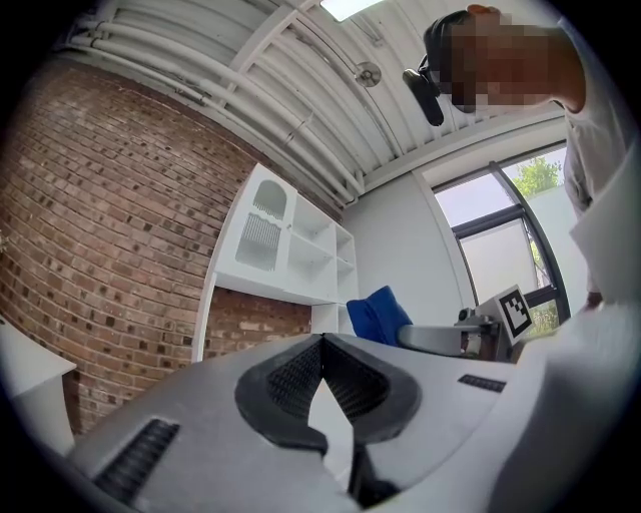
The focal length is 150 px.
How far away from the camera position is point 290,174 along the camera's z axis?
148.3 cm

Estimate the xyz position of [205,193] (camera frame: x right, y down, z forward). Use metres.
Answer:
(-0.724, -0.399, 0.778)

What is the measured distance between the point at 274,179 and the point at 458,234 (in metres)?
1.786

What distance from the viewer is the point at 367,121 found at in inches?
49.11

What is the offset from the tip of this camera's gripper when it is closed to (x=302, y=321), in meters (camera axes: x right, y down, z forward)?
(-0.141, 0.427, 0.966)

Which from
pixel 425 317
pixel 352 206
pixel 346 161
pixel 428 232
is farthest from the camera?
pixel 352 206

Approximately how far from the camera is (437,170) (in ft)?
4.496

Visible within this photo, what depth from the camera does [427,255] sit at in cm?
116.9

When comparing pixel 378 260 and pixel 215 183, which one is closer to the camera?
pixel 215 183

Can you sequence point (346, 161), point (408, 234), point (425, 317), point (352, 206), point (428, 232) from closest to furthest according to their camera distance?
point (425, 317) → point (428, 232) → point (408, 234) → point (346, 161) → point (352, 206)

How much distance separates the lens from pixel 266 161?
49.97 inches

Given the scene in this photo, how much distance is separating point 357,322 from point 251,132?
1.589 metres

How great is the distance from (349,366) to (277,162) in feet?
5.616

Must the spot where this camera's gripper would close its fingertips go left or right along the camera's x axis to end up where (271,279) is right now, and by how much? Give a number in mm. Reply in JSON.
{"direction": "left", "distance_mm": 219}

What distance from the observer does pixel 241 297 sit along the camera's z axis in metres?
0.804

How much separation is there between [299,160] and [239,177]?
666 mm

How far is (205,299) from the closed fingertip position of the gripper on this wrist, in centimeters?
53.9

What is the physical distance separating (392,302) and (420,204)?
161.4cm

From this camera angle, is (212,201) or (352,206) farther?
(352,206)

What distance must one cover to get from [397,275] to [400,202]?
82.1 centimetres

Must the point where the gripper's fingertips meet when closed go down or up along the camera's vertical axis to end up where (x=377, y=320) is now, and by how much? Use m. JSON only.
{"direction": "down", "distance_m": 0.022}

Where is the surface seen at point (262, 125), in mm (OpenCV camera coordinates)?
(-484, -1101, 984)

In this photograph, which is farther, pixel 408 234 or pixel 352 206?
pixel 352 206

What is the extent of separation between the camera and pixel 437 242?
3.736 ft

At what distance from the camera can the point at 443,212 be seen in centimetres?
115.8

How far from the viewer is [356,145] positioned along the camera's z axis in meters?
1.513

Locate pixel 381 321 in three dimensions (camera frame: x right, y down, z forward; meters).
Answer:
(0.071, 0.075, 0.163)
